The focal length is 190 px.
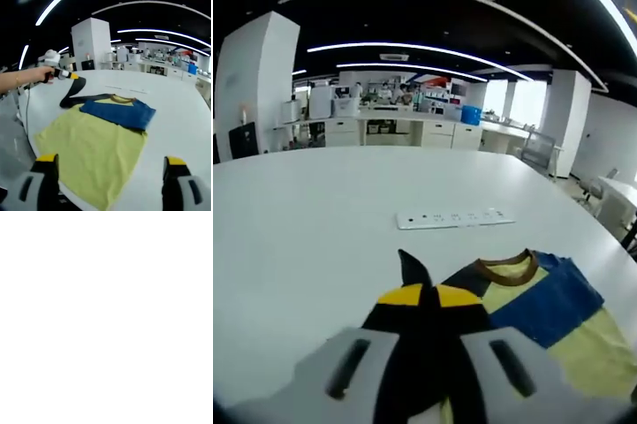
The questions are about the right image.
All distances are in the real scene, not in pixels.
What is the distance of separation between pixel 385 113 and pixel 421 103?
114.81 inches

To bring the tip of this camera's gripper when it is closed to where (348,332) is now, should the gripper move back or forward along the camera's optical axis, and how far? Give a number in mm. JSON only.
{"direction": "back", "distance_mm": 61}

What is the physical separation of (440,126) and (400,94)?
343.8cm

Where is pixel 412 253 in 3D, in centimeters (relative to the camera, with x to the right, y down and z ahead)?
(-2.1, 7.3, 32.8)

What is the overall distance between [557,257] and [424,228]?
309mm

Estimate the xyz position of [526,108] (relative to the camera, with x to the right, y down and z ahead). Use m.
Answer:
(3.009, -3.065, 4.349)

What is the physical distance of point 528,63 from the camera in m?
3.321

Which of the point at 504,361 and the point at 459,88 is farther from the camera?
the point at 459,88

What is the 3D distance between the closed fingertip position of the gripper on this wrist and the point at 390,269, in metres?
0.181

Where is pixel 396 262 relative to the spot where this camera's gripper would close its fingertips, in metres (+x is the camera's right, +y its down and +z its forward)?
(-0.047, 0.034, 0.182)

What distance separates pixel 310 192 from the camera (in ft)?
1.496

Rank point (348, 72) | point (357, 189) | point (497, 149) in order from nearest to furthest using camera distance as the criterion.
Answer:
point (357, 189) → point (497, 149) → point (348, 72)

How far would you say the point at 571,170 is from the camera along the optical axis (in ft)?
12.219

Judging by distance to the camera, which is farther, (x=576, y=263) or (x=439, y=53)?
(x=439, y=53)

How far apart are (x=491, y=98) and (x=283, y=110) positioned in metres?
6.414

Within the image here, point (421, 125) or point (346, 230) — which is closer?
point (346, 230)

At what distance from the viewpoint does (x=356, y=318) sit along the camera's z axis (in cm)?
21.2

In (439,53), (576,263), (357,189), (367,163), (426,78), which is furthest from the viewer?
(426,78)

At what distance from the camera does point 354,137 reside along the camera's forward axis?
1855mm

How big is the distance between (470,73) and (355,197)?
716.1cm

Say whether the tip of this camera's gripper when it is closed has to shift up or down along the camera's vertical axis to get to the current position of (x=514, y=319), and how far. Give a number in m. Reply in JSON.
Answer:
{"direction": "down", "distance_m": 0.110}

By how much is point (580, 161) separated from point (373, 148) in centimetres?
501.5

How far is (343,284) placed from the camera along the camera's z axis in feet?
0.827

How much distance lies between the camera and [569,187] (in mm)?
3071

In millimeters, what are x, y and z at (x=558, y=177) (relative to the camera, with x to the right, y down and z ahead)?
(3074, -776, 3484)

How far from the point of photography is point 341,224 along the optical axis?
1.204ft

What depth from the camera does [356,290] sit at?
249 millimetres
